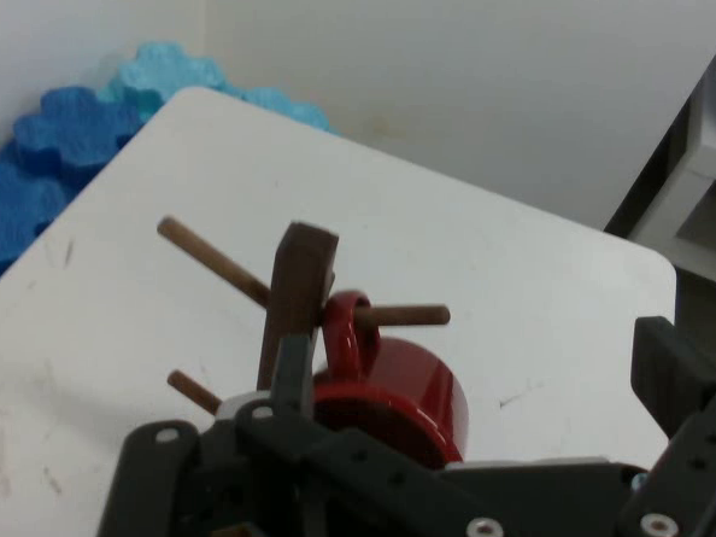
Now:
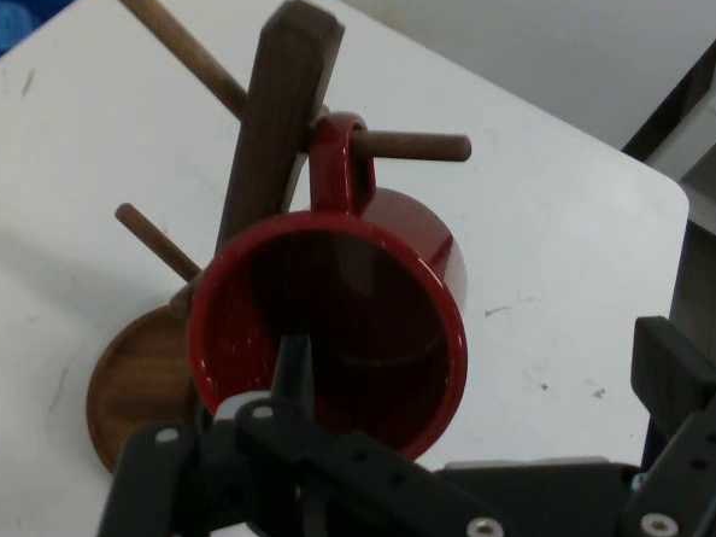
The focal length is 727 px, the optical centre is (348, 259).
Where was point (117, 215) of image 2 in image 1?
[169, 381]
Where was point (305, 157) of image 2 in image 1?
[320, 329]
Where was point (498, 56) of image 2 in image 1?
[482, 145]
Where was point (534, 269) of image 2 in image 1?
[539, 357]
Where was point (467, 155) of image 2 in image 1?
[447, 319]
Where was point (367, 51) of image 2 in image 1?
[360, 174]
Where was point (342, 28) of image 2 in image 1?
[337, 237]
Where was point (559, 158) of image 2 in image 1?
[548, 247]
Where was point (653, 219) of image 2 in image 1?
[643, 292]
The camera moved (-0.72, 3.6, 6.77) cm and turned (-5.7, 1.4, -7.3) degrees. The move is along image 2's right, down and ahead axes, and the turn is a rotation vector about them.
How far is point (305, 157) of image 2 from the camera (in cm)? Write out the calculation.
Same point in image 1: (320, 329)
Lens distortion: small
Corrected for the turn = (320, 329) rotated by (5.7, -1.4, 7.3) degrees = (298, 251)
Parallax in y = 251 - 157 = 94 px
Pixels from centre = 251 - 259 = -8 px
Depth = (focal length * move down - pixels from centre * move ahead) / parallax = (727 * 3.6 - (-8) * 6.77) / 94 = (2617.2 - (-54.16)) / 94 = 2671.36 / 94 = 28.4 cm
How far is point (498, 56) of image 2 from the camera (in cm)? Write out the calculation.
Same point in image 1: (482, 145)
Lens distortion: small
Corrected for the turn = (482, 145) rotated by (5.7, -1.4, 7.3) degrees = (484, 88)
Parallax in y = 88 - 56 = 32 px
Pixels from centre = 88 - 259 = -171 px
Depth = (focal length * move down - pixels from centre * move ahead) / parallax = (727 * 3.6 - (-171) * 6.77) / 32 = (2617.2 - (-1157.67)) / 32 = 3774.87 / 32 = 118.0 cm
